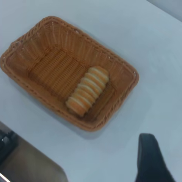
In camera coordinates, the basket at (x=16, y=70) has a depth of 0.58 metres.
Along the optical axis, pixel (x=12, y=138) is offset behind pixel (x=55, y=155) by 0.91 metres.
Relative to the camera, the bread at (x=87, y=91) sits at a depth of 0.57 metres.
From the lens, pixel (x=84, y=66) is about 0.65 metres away.
